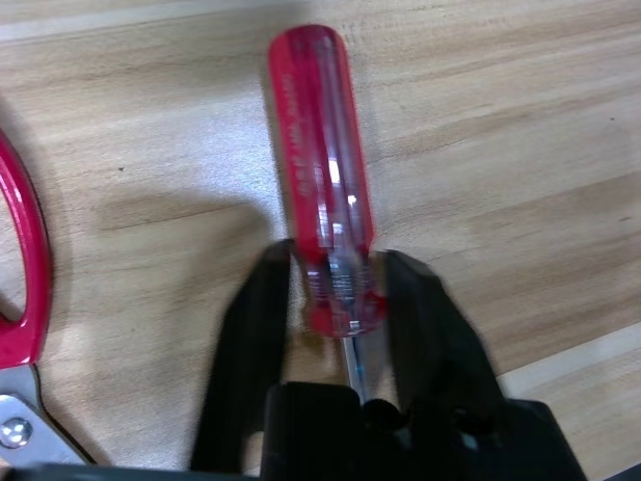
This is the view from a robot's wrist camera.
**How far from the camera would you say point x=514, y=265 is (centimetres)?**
13.4cm.

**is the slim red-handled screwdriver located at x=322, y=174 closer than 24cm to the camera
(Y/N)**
Y.

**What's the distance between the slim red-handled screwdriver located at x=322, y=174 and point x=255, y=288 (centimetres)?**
3.5cm.

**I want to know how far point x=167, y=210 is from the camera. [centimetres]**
11.5cm.

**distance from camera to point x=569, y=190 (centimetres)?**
13.9cm.

